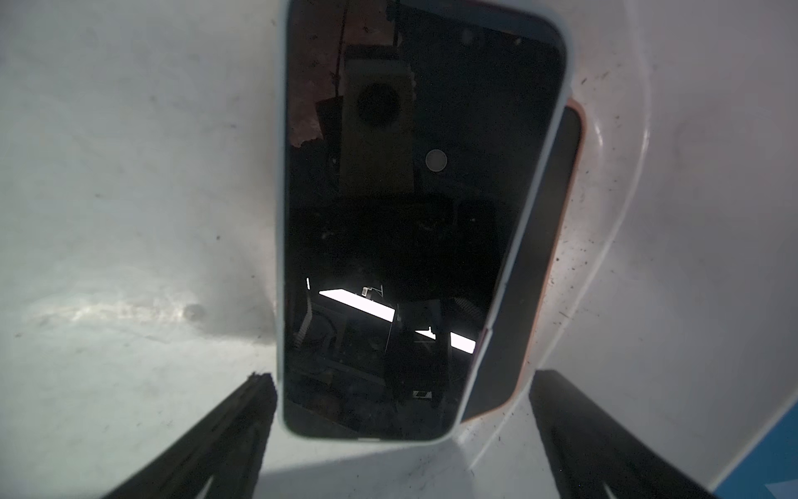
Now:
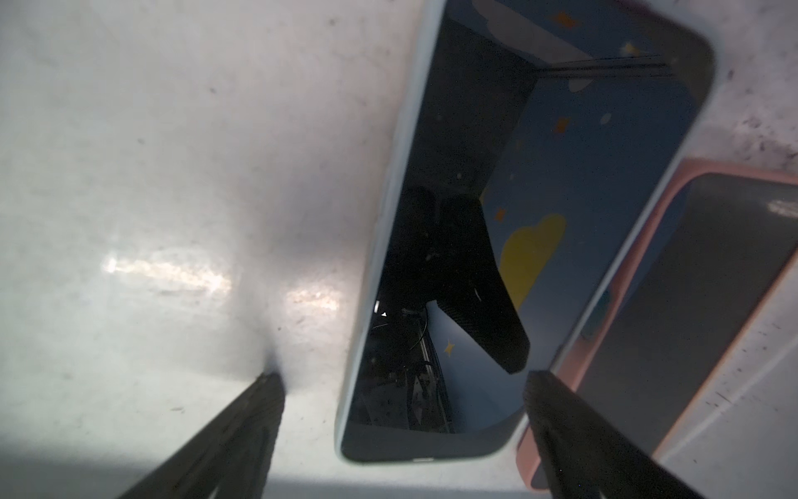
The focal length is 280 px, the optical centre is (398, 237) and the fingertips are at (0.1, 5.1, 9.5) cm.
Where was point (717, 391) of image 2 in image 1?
[560, 311]
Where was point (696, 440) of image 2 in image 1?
[551, 357]
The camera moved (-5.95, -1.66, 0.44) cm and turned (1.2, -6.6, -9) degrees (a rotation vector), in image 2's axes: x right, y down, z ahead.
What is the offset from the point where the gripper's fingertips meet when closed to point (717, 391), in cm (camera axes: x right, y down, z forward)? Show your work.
Match in image 1: (560, 311)
Lens distortion: small
Without the rotation = (560, 311) rotated by (-1.2, 6.6, 9) degrees = (592, 352)
Parallax in x = 592 - 717 = -125 px
Pixels from centre = 592 - 398 = 194 px
Depth = (focal length × move right - pixels from centre × move ahead) / parallax = (280 × (-5.95) - 194 × 0.44) / (-125) = (-1666 - 85.36) / (-125) = -1751.36 / (-125) = 14.0 cm
Right of the camera ≈ 16.0 cm
Down from the camera ≈ 7.2 cm
Offset = (right, down, depth) - fingertips = (16.0, 7.2, 14.0) - (0.1, 5.1, 9.5) = (15.9, 2.1, 4.5) cm
Is that point where the fingertips would close? no
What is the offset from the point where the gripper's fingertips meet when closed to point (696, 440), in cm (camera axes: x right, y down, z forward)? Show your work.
Match in image 1: (551, 357)
Lens distortion: small
Without the rotation = (551, 357) rotated by (-1.2, 6.6, 9) degrees = (574, 400)
Parallax in x = 574 - 696 = -122 px
Pixels from centre = 574 - 398 = 176 px
Depth = (focal length × move right - pixels from centre × move ahead) / parallax = (280 × (-5.95) - 176 × 0.44) / (-122) = (-1666 - 77.44) / (-122) = -1743.44 / (-122) = 14.3 cm
Right of the camera ≈ 15.2 cm
Down from the camera ≈ 9.7 cm
Offset = (right, down, depth) - fingertips = (15.2, 9.7, 14.3) - (0.1, 5.1, 9.5) = (15.1, 4.6, 4.8) cm
Is that point where the fingertips would close? no
